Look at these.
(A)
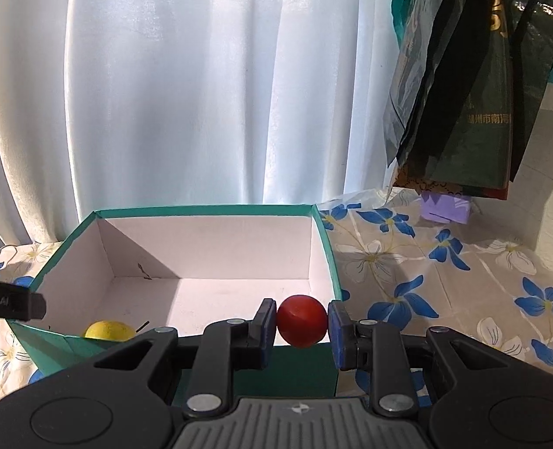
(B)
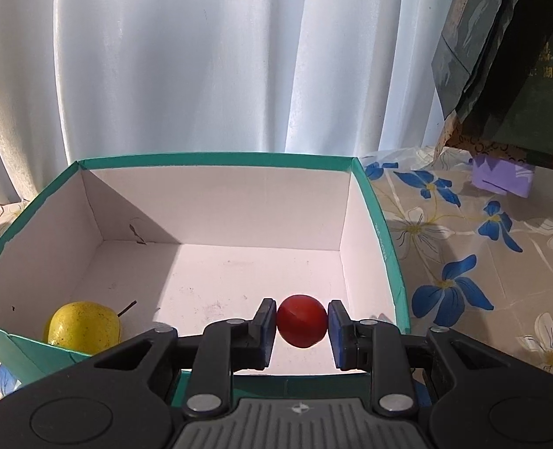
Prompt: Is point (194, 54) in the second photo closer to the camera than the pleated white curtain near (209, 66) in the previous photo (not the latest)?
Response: yes

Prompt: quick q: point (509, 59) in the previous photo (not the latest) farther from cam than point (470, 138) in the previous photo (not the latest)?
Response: no

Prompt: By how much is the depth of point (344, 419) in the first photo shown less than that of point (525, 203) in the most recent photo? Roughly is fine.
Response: 36 cm

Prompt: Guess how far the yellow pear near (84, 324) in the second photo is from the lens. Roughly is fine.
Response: 20 cm

